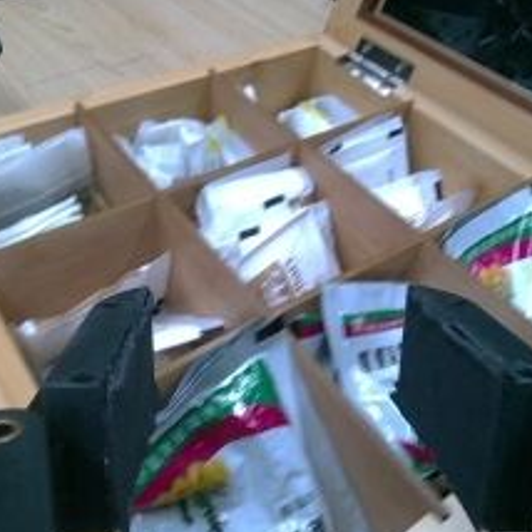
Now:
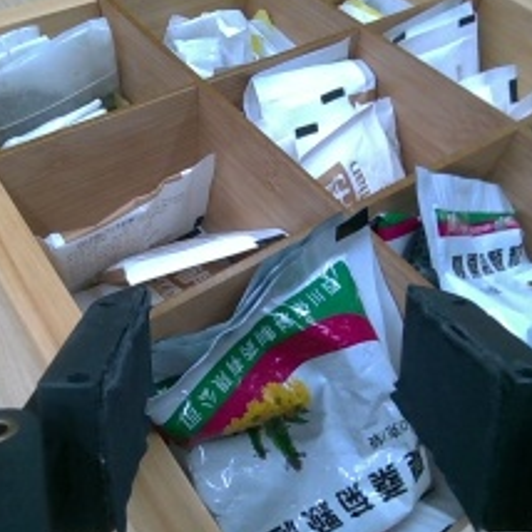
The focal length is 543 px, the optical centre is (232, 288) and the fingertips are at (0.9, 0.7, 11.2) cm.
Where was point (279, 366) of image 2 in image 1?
[203, 448]
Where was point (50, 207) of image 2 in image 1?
[26, 297]
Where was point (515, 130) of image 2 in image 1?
[420, 241]
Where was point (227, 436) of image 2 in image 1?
[156, 507]
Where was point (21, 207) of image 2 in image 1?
out of view
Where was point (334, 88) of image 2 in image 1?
[275, 195]
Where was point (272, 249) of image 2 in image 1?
[203, 348]
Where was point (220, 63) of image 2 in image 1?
[181, 166]
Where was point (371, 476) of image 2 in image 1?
out of view
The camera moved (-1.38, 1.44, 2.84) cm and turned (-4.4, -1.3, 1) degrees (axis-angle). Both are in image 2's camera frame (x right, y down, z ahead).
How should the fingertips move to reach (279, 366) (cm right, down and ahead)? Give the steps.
In image 1: (203, 448)
Lens distortion: small
Corrected for the turn = (203, 448) rotated by (4.4, 1.3, -1) degrees = (218, 404)
Disparity in x = 218 - 279 = -61 px
Pixels from centre = 218 - 232 = -14 px
Depth = (focal length · move right - pixels from centre · move ahead) / disparity = (543 · (-1.38) - (-14) · 2.84) / (-61) = (-749.34 - (-39.76)) / (-61) = -709.58 / (-61) = 11.6 cm
Right of the camera = (x - centre x) · depth / focal length = (279 - 232) · 11.6 / 543 = 1.0 cm
Down from the camera = (y - centre y) · depth / focal length = (366 - 288) · 11.6 / 543 = 1.7 cm
From the fingertips = (right, down, depth) - fingertips = (1.0, 1.7, 11.6) - (0.9, 0.7, 11.2) = (0.1, 1.0, 0.4) cm
Between the fingers? maybe
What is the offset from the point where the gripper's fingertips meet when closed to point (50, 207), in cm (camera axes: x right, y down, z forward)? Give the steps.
In image 1: (26, 297)
Lens distortion: small
Corrected for the turn = (26, 297) rotated by (4.4, 1.3, -1) degrees = (40, 259)
Disparity in y = 259 - 207 = 52 px
Pixels from centre = 259 - 288 = -29 px
Depth = (focal length · move down - pixels from centre · move ahead) / disparity = (543 · 1.44 - (-29) · 2.84) / 52 = (781.92 - (-82.36)) / 52 = 864.28 / 52 = 16.6 cm
Right of the camera = (x - centre x) · depth / focal length = (50 - 232) · 16.6 / 543 = -5.6 cm
Down from the camera = (y - centre y) · depth / focal length = (207 - 288) · 16.6 / 543 = -2.5 cm
From the fingertips = (right, down, depth) - fingertips = (-5.6, -2.5, 16.6) - (0.9, 0.7, 11.2) = (-6.5, -3.2, 5.4) cm
Between the fingers? no
